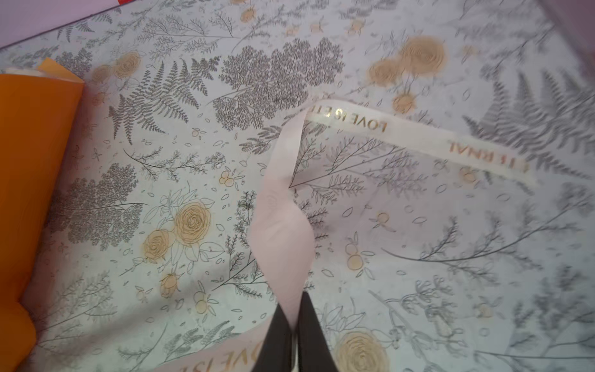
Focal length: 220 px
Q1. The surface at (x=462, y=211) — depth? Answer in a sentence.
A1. I'd say 179 mm.

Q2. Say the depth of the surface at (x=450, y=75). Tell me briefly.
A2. Around 211 mm.

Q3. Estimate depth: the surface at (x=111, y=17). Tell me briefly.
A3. Estimated at 320 mm.

